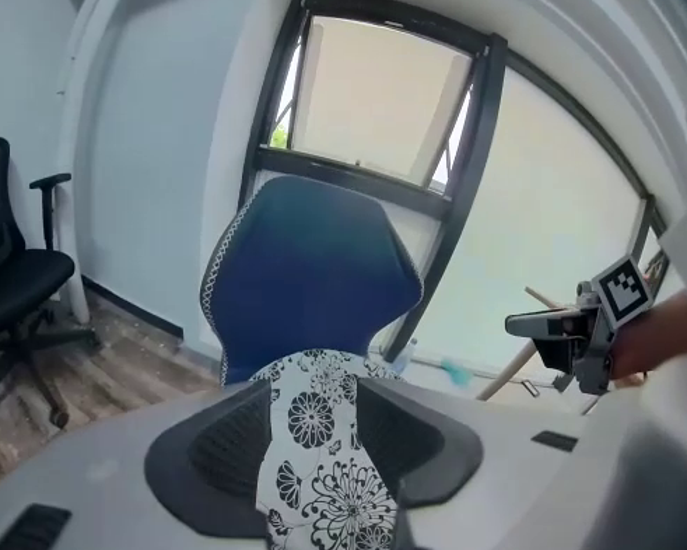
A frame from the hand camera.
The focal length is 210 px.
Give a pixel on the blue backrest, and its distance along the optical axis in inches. (315, 270), 15 inches
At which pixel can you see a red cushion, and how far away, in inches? I don't see the red cushion anywhere in the frame.
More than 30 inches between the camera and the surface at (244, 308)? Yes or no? no
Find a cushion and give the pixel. (321, 466)
